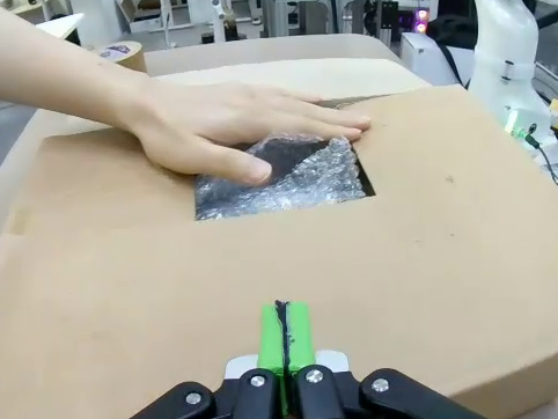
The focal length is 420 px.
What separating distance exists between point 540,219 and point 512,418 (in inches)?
4.91

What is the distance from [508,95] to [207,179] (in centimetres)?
59.7

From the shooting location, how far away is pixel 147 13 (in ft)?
13.322

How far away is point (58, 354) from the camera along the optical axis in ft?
0.511

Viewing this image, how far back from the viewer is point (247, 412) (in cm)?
9.0

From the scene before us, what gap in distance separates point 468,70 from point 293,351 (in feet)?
6.695

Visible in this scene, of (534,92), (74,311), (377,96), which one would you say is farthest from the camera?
(534,92)

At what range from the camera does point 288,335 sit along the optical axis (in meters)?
0.129

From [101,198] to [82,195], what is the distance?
0.049 feet

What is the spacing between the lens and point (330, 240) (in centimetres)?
20.6

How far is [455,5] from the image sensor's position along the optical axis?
1980mm

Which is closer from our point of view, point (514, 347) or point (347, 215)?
point (514, 347)

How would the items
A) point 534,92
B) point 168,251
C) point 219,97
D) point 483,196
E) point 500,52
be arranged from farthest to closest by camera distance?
1. point 534,92
2. point 500,52
3. point 219,97
4. point 483,196
5. point 168,251

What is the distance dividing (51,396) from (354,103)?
28.8 cm

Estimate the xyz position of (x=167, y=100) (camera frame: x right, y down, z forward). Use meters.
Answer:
(-0.073, -0.072, 0.263)

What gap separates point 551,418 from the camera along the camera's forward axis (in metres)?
0.214

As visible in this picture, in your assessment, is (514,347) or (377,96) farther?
(377,96)

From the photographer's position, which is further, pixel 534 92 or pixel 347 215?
pixel 534 92

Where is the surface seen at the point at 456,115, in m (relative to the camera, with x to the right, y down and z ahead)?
(0.138, -0.072, 0.299)

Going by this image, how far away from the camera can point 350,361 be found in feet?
0.510

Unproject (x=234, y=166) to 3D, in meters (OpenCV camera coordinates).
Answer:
(-0.025, -0.025, 0.239)

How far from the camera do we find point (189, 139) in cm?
24.5

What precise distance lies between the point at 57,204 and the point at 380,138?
216mm
